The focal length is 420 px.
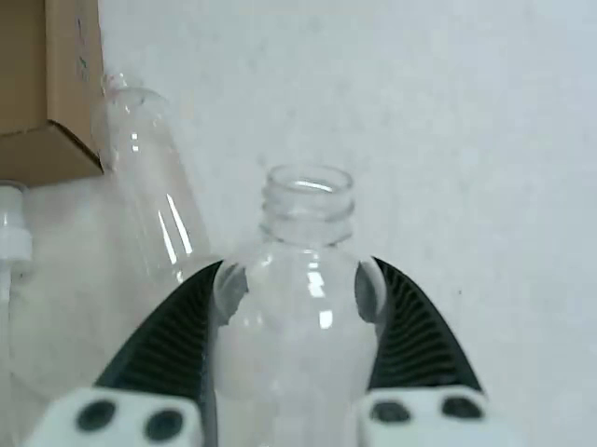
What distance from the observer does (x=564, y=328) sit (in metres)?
0.215

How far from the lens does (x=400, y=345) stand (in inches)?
3.87

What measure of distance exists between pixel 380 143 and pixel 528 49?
0.386 feet

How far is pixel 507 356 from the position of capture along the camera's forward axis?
211 mm

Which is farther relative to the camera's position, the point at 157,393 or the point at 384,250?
the point at 384,250

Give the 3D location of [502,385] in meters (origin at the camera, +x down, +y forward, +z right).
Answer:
(0.079, 0.207, 0.095)

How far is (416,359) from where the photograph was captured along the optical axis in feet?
0.306

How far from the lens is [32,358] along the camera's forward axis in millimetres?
205

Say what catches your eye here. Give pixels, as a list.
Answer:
- uncapped bottle [308,214]

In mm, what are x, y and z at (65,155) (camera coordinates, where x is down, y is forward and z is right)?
(-33, 200, -114)

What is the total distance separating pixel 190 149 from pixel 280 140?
5.1cm

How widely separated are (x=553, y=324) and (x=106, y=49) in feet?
0.979

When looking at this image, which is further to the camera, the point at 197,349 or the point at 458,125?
the point at 458,125

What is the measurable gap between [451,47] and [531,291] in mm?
155

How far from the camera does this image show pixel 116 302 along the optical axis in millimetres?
212

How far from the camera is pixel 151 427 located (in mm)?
73

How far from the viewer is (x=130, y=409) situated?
0.245ft

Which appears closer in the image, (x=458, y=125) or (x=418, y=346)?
(x=418, y=346)
